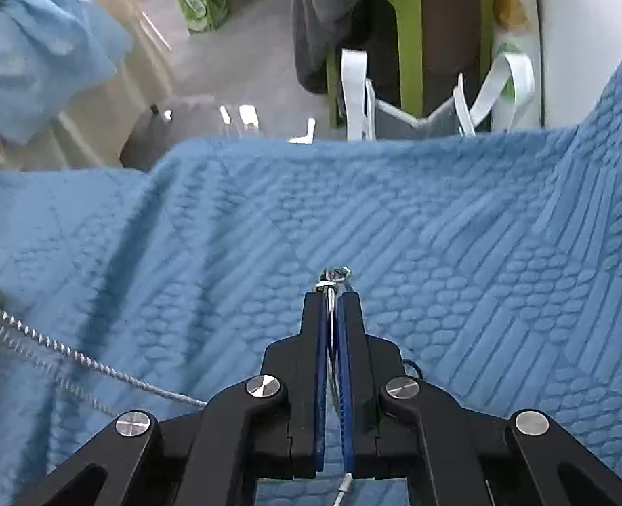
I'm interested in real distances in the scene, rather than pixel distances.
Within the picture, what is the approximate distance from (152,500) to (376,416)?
46 millimetres

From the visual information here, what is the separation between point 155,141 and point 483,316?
98.9 centimetres

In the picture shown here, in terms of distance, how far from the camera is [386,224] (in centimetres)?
27.4

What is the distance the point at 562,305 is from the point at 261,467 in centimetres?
22.4

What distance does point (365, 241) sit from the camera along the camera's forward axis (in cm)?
26.9

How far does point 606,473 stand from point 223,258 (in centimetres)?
25.1

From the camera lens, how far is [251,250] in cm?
27.6

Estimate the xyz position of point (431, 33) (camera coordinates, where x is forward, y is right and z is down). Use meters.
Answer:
(0.575, 0.192, -0.344)

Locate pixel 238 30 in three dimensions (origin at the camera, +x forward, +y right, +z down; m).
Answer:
(1.271, -0.257, -0.759)

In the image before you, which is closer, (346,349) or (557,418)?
(346,349)

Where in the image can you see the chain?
(59, 348)

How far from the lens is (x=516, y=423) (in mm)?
68

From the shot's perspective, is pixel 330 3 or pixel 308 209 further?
pixel 330 3

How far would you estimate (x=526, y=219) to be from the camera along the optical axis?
259mm

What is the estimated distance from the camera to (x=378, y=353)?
9.5 cm

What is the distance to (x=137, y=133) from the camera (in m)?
1.03

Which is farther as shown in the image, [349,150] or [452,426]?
[349,150]

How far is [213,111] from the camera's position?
104.5 centimetres
